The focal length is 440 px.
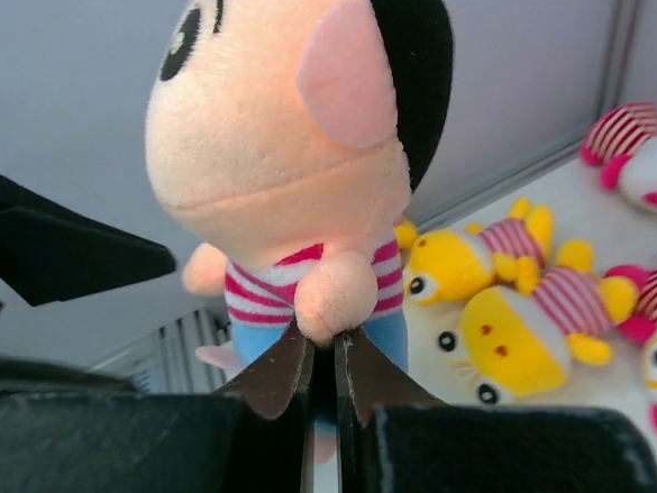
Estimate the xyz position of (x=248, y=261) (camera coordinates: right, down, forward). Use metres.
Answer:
(-0.023, 0.004, 0.130)

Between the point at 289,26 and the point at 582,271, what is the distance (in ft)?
1.524

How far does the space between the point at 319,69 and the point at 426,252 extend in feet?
1.451

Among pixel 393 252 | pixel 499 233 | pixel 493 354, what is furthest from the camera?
pixel 499 233

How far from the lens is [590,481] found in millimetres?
30

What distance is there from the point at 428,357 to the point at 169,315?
39.2cm

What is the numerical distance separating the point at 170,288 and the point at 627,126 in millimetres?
657

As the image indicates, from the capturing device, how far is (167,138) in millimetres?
108

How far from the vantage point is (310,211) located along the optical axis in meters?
0.117

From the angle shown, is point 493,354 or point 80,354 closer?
point 493,354

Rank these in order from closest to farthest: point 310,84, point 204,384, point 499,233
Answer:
1. point 310,84
2. point 499,233
3. point 204,384

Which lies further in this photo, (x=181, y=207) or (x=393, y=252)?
(x=393, y=252)

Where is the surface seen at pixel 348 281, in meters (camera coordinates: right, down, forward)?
(0.005, 0.009, 0.113)

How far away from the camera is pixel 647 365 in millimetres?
407

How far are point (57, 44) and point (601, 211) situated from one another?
2.140 ft

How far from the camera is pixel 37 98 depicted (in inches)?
16.56

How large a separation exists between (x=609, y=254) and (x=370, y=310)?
543 mm

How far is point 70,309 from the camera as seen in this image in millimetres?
595

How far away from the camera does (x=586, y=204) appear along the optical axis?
595mm

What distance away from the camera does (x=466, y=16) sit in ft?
1.725

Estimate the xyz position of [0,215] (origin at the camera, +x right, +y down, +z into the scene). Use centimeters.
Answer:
(-12.8, -1.2, 17.4)

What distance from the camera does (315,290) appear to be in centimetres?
11.2

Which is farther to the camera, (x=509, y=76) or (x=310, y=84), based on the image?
(x=509, y=76)
